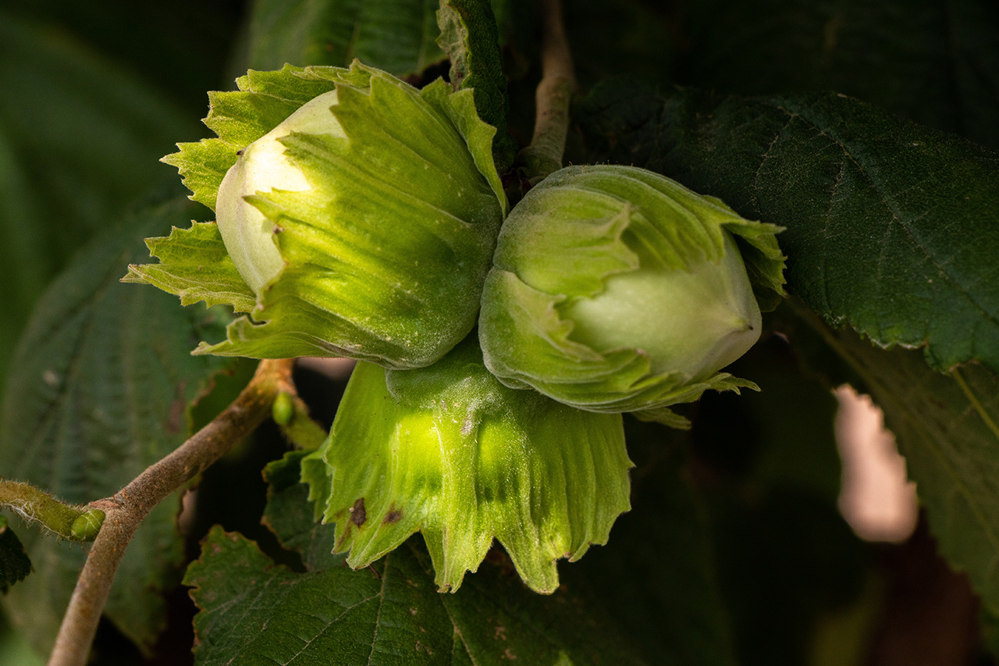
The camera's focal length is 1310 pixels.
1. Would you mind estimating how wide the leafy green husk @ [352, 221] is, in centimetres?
2.7 cm
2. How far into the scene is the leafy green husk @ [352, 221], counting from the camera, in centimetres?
11.0 cm
